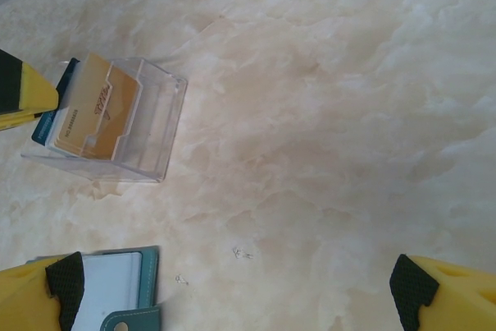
The orange-tan card at (x=102, y=110), left or right of the fingertips, and how much in centimetres?
12.2 to the left

Along the approach direction, how far is the orange-tan card at (x=102, y=110) past the fingertips in centimetres? Number only.
21.8

